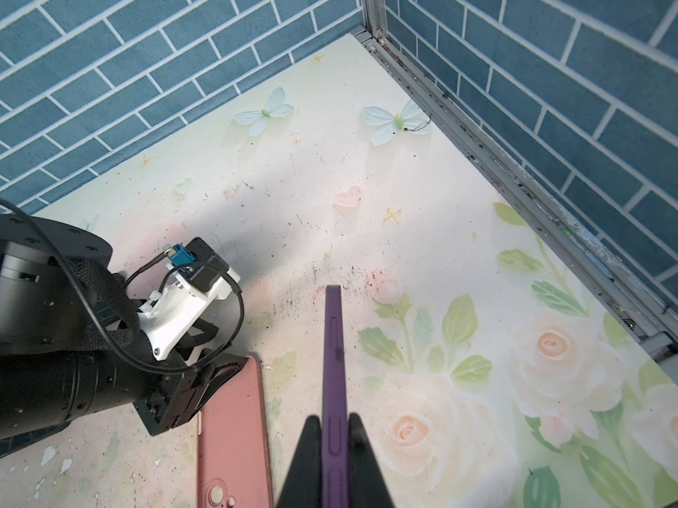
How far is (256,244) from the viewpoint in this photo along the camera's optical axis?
398 mm

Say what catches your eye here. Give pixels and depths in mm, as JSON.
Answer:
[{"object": "purple phone", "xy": [332, 352], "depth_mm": 93}, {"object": "case", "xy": [233, 439], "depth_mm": 291}, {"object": "metal side rail", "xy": [533, 194], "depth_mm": 362}]

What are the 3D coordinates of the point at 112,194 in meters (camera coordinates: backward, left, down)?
(-0.524, 0.423, -0.103)

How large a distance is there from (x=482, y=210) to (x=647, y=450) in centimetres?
23.8

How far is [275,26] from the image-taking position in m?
0.54

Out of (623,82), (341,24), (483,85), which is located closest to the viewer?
(623,82)

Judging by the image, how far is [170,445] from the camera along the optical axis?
0.30m

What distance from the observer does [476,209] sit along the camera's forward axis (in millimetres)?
350

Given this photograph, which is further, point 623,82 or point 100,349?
point 623,82

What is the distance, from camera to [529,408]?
0.25 metres

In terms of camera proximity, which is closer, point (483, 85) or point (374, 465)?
point (374, 465)

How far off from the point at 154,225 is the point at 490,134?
21.29 inches

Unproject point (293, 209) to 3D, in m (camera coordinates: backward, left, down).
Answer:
(-0.410, 0.066, -0.058)

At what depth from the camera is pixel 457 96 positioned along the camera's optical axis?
0.47 m

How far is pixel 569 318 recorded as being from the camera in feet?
0.91

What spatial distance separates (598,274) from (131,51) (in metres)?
0.72

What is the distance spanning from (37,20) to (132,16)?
0.12 m

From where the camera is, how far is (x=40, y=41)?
431mm
